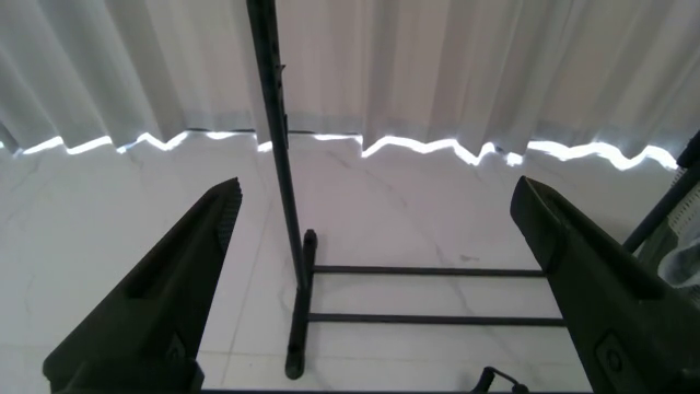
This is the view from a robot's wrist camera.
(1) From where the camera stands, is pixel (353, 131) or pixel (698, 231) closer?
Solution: pixel (698, 231)
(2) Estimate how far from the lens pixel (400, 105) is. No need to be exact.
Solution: 1.31 metres
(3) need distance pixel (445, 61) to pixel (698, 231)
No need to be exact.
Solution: 0.84 metres
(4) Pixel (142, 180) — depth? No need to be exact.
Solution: 1.23 metres
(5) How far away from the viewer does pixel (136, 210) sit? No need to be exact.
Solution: 1.13 metres
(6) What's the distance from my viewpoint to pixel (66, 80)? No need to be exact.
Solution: 1.20 metres
